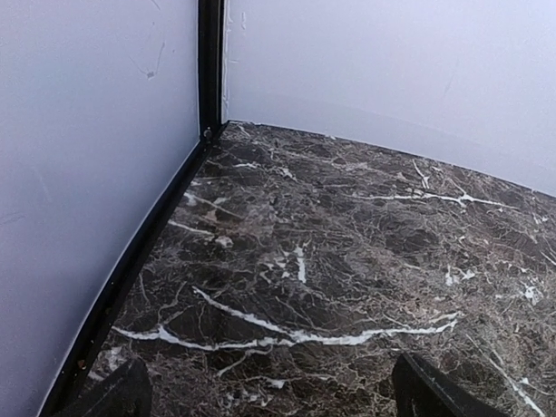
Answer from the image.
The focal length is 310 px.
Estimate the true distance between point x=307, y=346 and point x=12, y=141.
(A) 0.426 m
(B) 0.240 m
B

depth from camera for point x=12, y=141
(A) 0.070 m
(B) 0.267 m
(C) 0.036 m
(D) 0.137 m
D

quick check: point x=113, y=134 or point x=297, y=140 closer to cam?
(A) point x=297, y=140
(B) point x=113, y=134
B

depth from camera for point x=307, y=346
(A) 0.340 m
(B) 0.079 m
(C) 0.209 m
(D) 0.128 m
C

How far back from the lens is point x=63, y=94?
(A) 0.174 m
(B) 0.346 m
A

